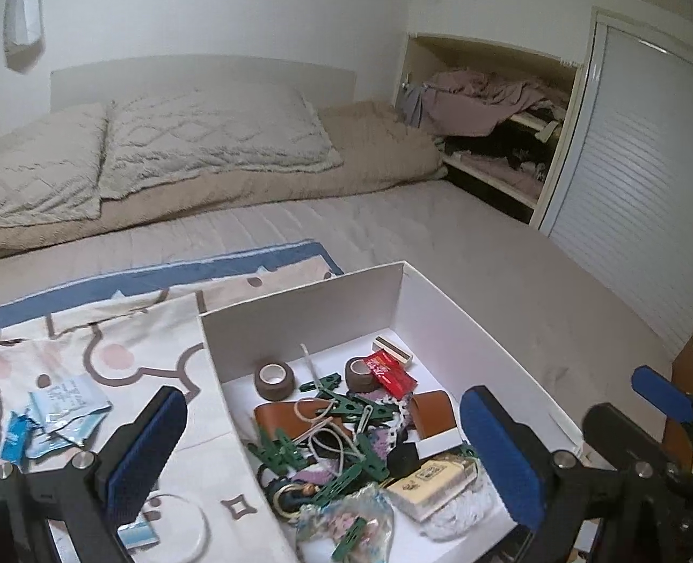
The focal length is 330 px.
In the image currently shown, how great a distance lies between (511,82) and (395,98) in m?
0.545

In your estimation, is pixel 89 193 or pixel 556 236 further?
pixel 556 236

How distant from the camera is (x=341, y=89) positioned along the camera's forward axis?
1184 mm

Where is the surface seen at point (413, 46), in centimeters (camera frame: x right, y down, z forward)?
(32.2, -105.4, 119.2)

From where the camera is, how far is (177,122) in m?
0.713

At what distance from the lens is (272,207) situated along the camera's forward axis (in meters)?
0.818

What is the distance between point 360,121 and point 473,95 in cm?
45.8

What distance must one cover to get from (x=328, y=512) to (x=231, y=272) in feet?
1.384

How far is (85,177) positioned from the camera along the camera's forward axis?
576mm

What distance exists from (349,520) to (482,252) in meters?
0.725

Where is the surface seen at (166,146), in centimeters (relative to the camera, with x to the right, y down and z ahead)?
(-43.7, -34.0, 67.9)

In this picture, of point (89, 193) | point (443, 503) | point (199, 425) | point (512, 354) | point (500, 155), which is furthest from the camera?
point (500, 155)

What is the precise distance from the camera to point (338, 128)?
1085 mm

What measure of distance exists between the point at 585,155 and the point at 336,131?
833 mm

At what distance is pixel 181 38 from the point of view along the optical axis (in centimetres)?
75.2

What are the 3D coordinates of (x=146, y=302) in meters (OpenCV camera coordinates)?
(-0.287, 0.028, 0.412)

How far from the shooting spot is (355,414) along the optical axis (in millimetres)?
340

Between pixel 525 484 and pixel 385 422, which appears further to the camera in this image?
pixel 385 422

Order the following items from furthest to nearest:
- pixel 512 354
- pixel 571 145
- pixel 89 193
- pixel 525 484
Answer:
pixel 571 145
pixel 89 193
pixel 512 354
pixel 525 484

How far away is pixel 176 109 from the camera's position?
28.57 inches

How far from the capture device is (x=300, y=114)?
0.938 meters

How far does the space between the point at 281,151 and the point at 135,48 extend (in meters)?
0.630
